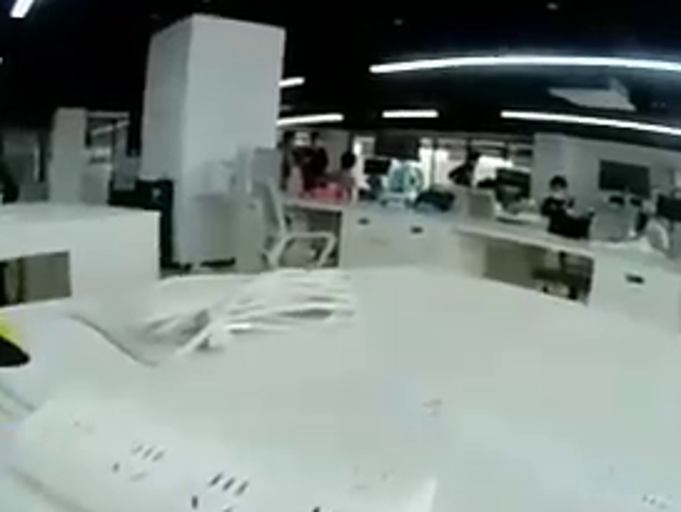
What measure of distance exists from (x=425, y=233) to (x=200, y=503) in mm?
2609

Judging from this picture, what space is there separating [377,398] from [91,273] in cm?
190.2

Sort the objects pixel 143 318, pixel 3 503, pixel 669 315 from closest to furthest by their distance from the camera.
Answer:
pixel 3 503 < pixel 143 318 < pixel 669 315

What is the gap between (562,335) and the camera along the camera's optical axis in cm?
63.1

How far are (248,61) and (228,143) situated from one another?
2.837 feet

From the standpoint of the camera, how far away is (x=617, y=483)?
0.272 m

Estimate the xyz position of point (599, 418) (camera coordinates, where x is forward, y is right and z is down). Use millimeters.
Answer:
(378, 213, 123)

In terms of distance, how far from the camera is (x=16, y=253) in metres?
1.797

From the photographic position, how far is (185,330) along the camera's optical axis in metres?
0.456

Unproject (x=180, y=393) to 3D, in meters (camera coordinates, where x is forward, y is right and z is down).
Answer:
(0.354, -0.114, 0.095)

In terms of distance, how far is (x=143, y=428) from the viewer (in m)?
0.231

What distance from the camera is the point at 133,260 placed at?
2090 millimetres

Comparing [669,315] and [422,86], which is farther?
[422,86]

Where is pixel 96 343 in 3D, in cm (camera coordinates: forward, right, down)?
(45.1, -22.8, 7.3)

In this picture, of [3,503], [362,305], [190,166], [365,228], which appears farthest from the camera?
[190,166]

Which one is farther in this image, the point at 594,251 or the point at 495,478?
the point at 594,251

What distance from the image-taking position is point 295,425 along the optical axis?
1.042 ft

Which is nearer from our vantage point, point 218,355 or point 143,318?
point 218,355

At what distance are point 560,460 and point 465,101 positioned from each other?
5.373 meters

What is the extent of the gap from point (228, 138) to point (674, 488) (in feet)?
15.604

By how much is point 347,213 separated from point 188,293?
2612mm

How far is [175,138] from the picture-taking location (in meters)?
4.539

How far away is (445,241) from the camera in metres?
2.679
